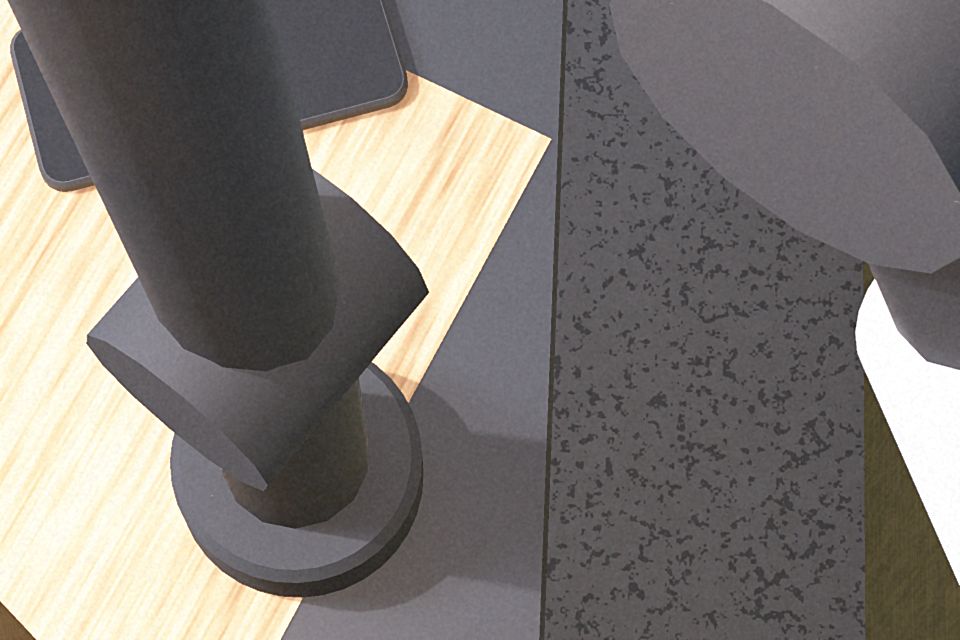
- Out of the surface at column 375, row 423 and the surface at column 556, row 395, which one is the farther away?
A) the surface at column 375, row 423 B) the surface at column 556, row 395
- B
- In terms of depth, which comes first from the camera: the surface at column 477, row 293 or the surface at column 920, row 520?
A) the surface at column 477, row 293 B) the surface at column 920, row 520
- A
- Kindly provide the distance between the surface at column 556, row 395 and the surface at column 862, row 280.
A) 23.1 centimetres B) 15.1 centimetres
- A
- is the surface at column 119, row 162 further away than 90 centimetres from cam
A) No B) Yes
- A
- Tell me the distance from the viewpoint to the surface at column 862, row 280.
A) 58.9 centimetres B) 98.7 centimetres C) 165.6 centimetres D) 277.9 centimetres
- C
